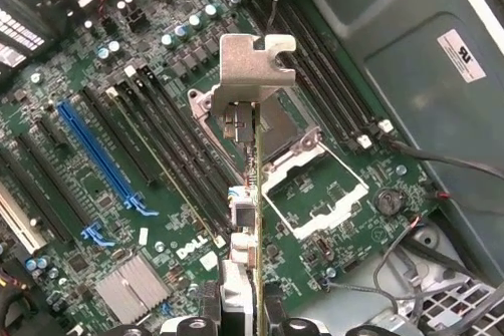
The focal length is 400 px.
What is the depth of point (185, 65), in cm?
31.0
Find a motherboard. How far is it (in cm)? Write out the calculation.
Location: (96, 171)
Edge pixels: (36, 281), (342, 49)
Size in pixels = sqrt((342 - 36)^2 + (281 - 49)^2) = 384 px
Real size ≈ 30.8 cm
Distance = focal length * real size / size in pixels = 400 * 30.8 / 384 = 32.1 cm
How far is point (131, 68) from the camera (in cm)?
29.3
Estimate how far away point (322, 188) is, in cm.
32.1
